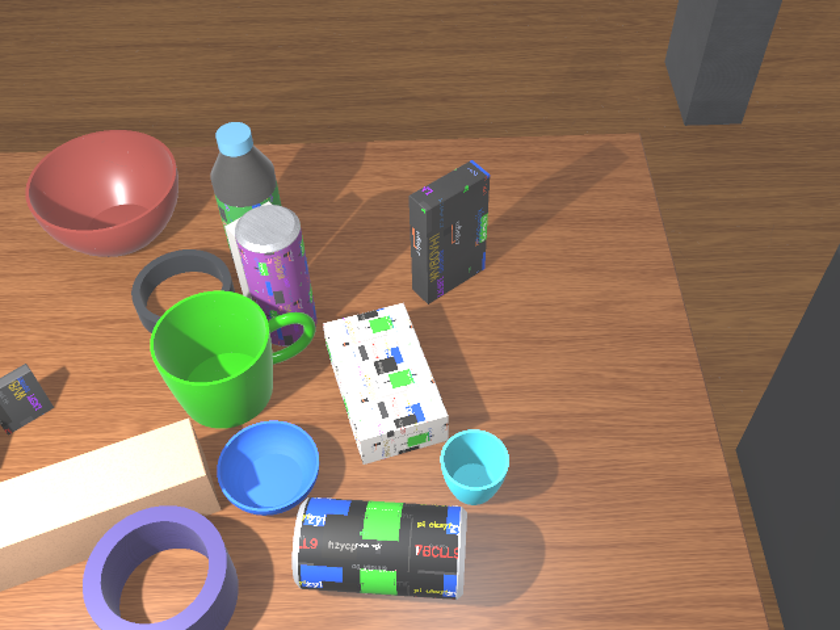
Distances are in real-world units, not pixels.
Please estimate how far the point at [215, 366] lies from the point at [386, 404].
7 inches
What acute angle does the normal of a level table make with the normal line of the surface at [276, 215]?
0°
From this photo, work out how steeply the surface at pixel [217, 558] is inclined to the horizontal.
0°
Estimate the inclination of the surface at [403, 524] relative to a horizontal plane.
8°
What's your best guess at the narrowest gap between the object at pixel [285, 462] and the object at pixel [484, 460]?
4 inches
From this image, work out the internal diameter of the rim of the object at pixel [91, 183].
5 inches
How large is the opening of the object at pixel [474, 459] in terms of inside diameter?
2 inches
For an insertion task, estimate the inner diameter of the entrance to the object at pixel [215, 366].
4 inches
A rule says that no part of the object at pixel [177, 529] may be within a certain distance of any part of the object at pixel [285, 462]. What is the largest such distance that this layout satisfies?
1 inch
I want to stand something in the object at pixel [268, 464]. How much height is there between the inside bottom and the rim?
1 inch
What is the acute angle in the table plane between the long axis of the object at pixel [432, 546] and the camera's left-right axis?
4°
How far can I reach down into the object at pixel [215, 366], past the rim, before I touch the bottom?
3 inches
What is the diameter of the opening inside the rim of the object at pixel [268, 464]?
3 inches
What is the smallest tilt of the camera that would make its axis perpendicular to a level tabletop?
38°
